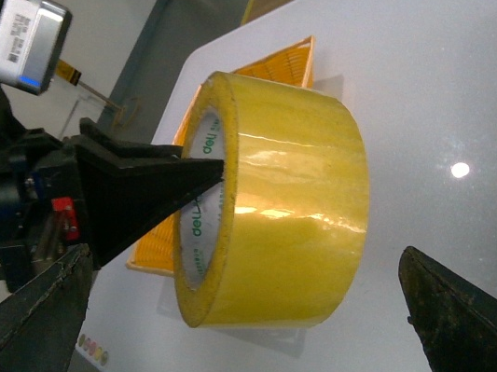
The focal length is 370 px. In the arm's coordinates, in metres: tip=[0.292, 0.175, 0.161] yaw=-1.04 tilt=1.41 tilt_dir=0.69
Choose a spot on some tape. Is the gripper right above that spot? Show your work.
Tape: pixel (268, 248)
Spot straight below the gripper: (300, 292)
Gap right in the picture ~ 0.000 m
Gap up in the picture ~ 0.008 m
Picture right, in the arm's axes = (cos(yaw), sin(yaw)) = (cos(-1.04), sin(-1.04)) = (0.506, -0.862)
Picture up, in the arm's axes = (-sin(yaw), cos(yaw)) = (0.862, 0.506)
Move = gap right * picture right + gap up * picture up = 0.000 * (0.506, -0.862) + 0.008 * (0.862, 0.506) = (0.007, 0.004) m
Target = tip + move = (0.292, 0.175) + (0.007, 0.004) = (0.299, 0.179) m
Length of the move = sqrt(0.007**2 + 0.004**2) = 0.008 m
Lined up (within 0.02 m)? 0.008 < 0.02, so yes
